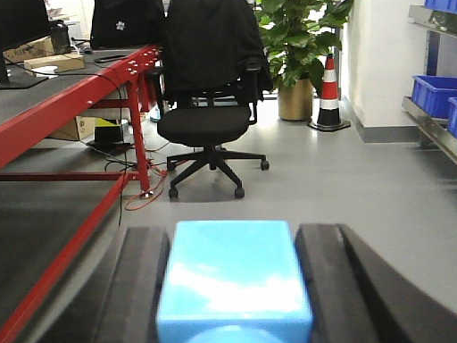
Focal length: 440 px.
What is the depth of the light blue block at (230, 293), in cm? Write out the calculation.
Actual size ≈ 2.8 cm
Edges: (161, 293), (307, 293)
Size in the image = 307 - 161 = 146 px
Distance = focal length * actual size / size in the image = 440 * 2.8 / 146 = 8.4 cm
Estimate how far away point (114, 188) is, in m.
2.229
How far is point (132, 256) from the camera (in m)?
0.095
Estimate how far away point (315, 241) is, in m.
0.098
